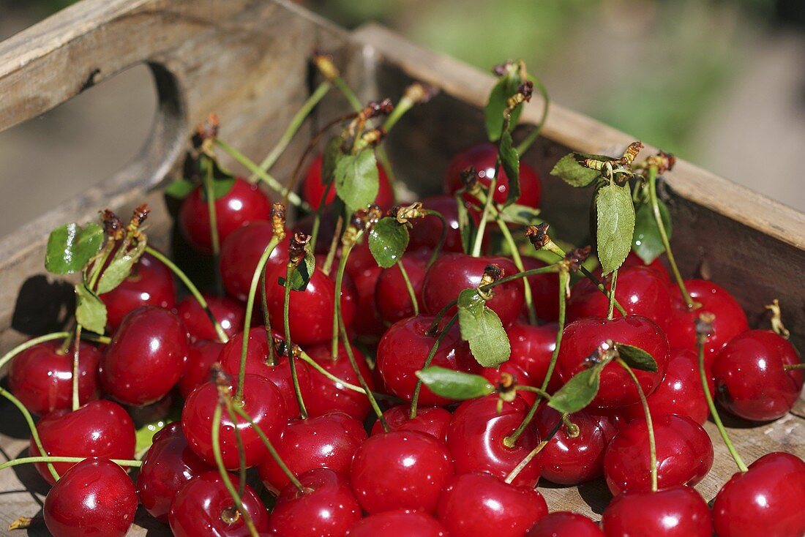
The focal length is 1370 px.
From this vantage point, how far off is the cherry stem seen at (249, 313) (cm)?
Around 28.5cm.
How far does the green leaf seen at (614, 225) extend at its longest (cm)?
Around 1.8cm.
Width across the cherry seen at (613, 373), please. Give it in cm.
Around 2.2cm.
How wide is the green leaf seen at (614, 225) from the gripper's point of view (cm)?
Around 0.8cm.
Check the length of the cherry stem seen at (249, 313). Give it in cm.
Around 3.5cm.
